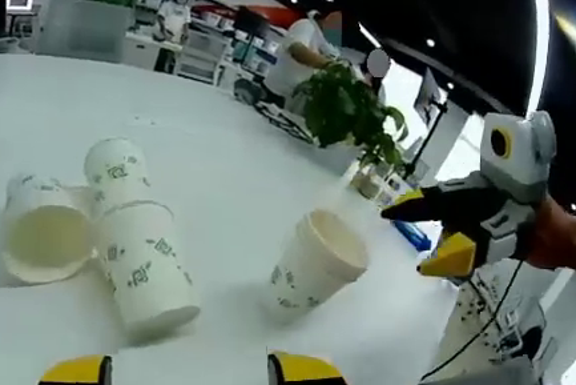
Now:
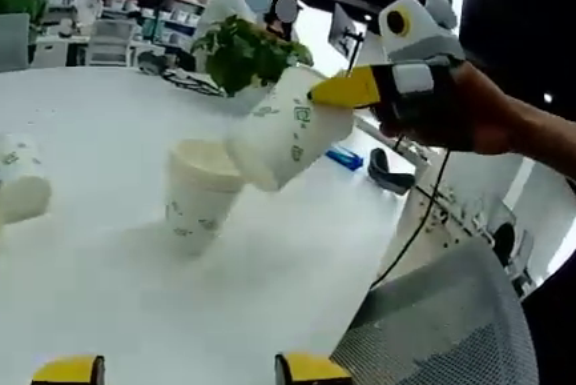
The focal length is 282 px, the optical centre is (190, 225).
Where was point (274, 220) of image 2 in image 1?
[355, 298]
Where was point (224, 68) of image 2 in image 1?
[322, 118]
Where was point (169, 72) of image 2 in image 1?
[262, 105]
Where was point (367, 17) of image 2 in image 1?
[450, 86]
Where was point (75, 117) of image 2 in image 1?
[173, 133]
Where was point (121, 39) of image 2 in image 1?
[213, 56]
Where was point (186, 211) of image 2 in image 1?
[301, 286]
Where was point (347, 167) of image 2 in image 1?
[416, 247]
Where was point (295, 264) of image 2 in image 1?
[367, 348]
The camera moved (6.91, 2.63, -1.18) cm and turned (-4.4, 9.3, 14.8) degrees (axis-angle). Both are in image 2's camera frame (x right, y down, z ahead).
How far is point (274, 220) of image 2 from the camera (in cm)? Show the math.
Same point in image 1: (355, 298)
Lens distortion: too large to triangulate
Depth by eye ~ 38.5 cm
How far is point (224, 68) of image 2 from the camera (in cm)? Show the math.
Same point in image 1: (322, 118)
Lens distortion: too large to triangulate
Depth by eye ~ 73.8 cm
